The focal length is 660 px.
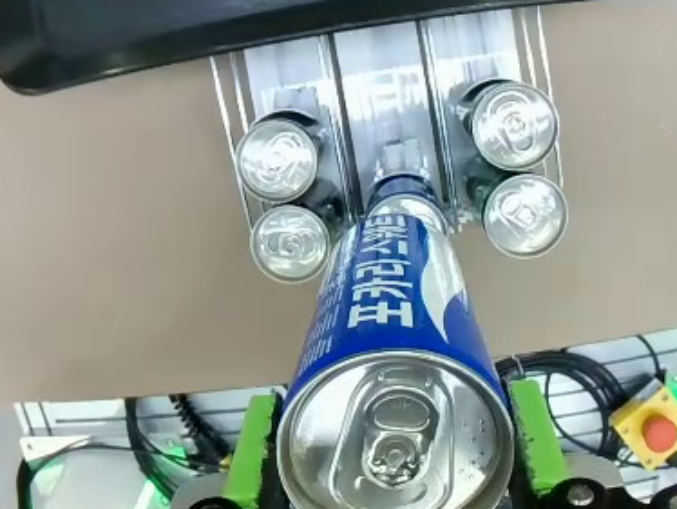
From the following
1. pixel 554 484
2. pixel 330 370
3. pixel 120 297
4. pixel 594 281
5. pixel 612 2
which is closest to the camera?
pixel 554 484

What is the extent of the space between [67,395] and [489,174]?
0.458 m

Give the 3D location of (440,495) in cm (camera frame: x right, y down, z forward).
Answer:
(2.1, 4.9, 12.7)

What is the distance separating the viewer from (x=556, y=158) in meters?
0.507

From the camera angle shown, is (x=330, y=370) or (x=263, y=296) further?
(x=263, y=296)

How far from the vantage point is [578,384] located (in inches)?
28.29

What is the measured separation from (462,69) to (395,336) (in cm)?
40.1

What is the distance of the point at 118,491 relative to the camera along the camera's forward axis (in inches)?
28.75

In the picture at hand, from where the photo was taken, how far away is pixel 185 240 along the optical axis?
21.85 inches

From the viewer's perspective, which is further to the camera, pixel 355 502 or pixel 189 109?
pixel 189 109

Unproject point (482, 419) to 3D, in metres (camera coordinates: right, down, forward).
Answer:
(0.029, 0.033, 0.127)

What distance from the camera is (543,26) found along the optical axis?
1.581 feet

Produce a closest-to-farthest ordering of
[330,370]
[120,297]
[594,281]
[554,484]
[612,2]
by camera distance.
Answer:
[554,484]
[330,370]
[612,2]
[594,281]
[120,297]

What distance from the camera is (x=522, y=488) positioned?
0.376ft

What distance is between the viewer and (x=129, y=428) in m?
0.755

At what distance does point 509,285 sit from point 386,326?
16.75 inches

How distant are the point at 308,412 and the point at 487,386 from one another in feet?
0.118

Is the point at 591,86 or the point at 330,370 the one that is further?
the point at 591,86

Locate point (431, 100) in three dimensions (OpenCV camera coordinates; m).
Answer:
(0.073, -0.120, 0.500)

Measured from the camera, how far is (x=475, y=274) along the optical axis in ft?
1.776

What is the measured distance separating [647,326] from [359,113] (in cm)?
31.5

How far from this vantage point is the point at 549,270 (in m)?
0.536

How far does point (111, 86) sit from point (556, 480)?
0.513 meters
